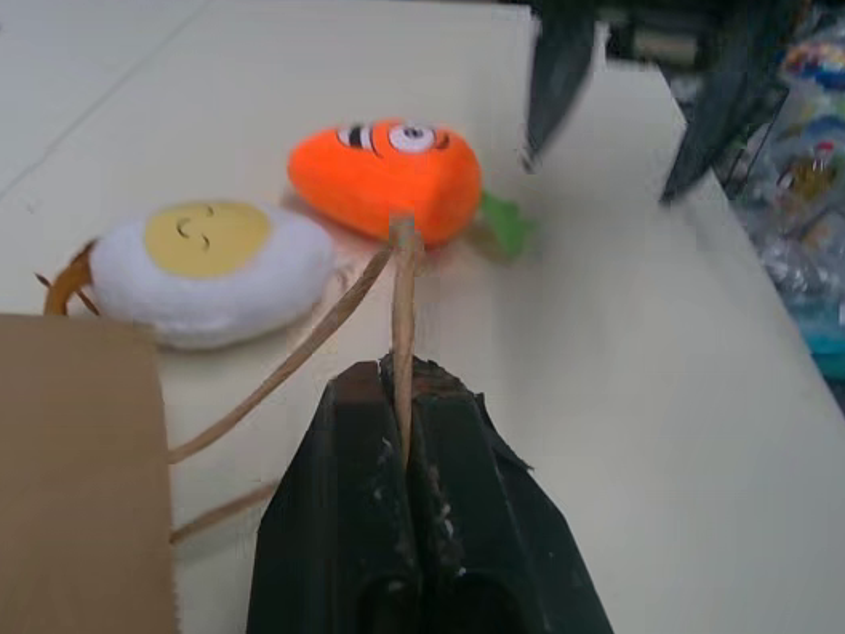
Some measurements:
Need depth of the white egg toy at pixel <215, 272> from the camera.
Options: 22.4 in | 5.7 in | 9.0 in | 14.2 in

9.0 in

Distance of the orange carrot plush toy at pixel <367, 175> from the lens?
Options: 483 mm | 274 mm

274 mm

